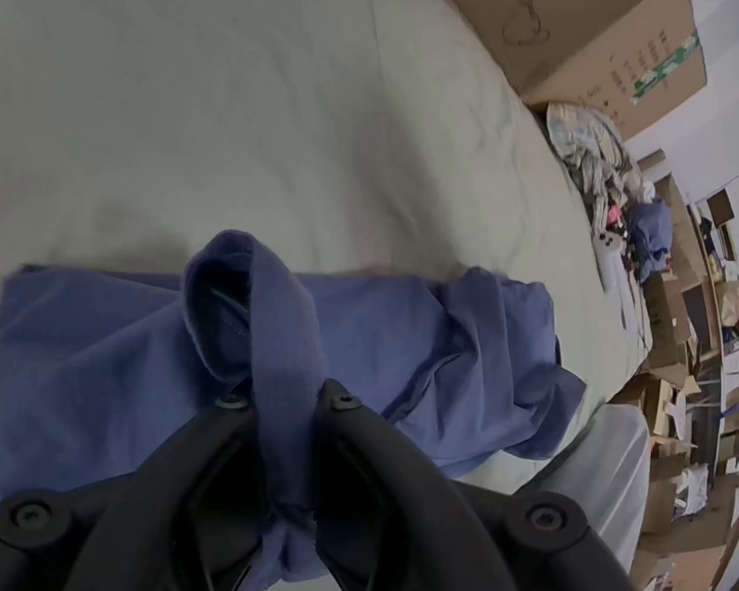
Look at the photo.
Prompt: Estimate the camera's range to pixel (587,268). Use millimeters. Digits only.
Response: 529

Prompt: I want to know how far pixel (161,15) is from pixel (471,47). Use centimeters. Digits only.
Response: 60.2

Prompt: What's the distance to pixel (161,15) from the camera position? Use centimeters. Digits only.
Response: 18.8

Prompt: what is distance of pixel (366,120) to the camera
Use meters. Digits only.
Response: 0.290

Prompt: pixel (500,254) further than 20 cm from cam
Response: Yes

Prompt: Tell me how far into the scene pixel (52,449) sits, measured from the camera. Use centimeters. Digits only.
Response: 10.4

